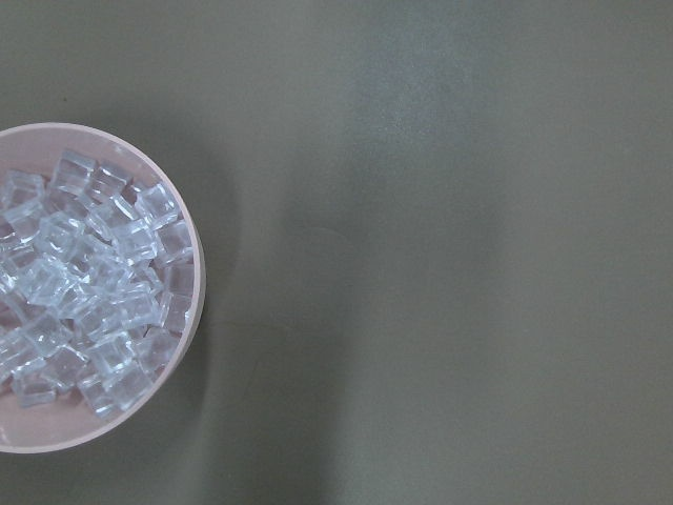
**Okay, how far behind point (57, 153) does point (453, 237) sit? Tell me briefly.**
Looks like 2.0 in.

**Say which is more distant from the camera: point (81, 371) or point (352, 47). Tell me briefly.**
Farther: point (352, 47)

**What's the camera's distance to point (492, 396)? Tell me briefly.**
About 14.5 in from the camera.

